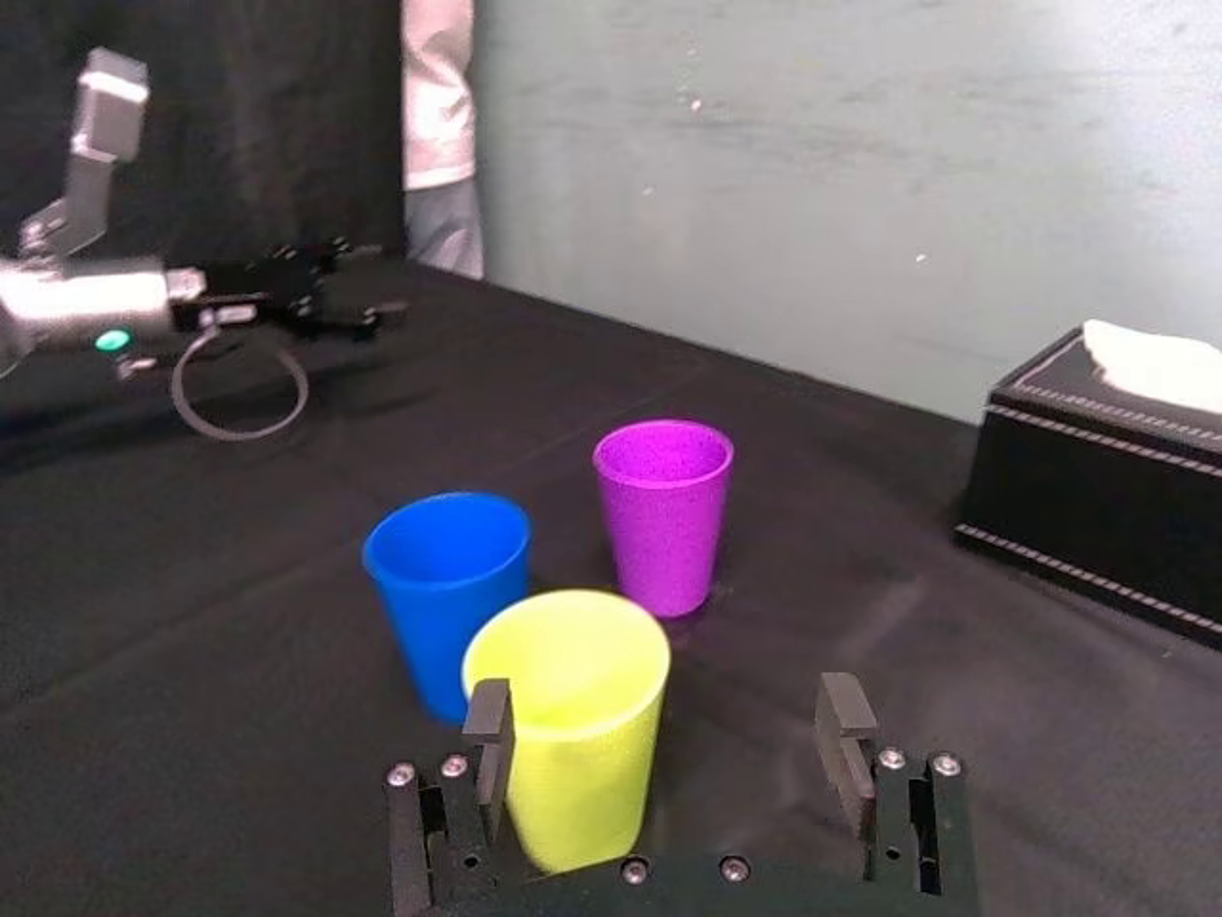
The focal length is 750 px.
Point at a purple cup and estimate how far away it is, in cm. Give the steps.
Pixel: (652, 459)
Edge pixels: (662, 419), (662, 616)
Apparent span = 616 − 419 = 197 px
True span ≈ 9.9 cm
Depth = focal length × true span ÷ apparent span = 750 × 9.9 ÷ 197 = 37.7 cm
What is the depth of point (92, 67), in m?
0.386
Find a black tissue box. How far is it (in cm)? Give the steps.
Pixel: (1093, 495)
Edge pixels: (1076, 591), (1154, 402)
Apparent span = √((1154 − 1076)² + (591 − 402)²) = 204 px
True span ≈ 9.9 cm
Depth = focal length × true span ÷ apparent span = 750 × 9.9 ÷ 204 = 36.4 cm
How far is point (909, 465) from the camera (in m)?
0.496
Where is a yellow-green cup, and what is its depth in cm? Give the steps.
Pixel: (583, 654)
Edge pixels: (539, 594), (632, 845)
Apparent span = √((632 − 539)² + (845 − 594)²) = 268 px
True span ≈ 9.1 cm
Depth = focal length × true span ÷ apparent span = 750 × 9.1 ÷ 268 = 25.5 cm
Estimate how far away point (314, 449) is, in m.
0.539
